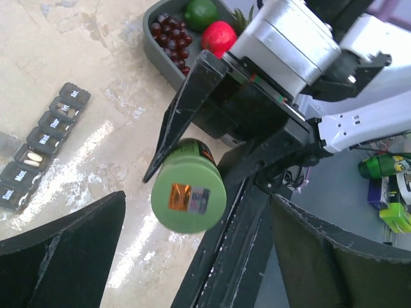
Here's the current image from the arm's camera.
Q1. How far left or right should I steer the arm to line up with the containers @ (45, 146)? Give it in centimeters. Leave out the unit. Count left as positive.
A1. +22.0

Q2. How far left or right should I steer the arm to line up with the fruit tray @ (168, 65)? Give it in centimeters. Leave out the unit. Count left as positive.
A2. +6.5

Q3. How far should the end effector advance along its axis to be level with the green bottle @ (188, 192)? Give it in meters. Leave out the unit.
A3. 0.009

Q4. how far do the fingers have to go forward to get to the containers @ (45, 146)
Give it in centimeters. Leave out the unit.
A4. 16.1

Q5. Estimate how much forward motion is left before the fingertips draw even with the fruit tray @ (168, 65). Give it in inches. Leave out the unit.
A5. 13.7

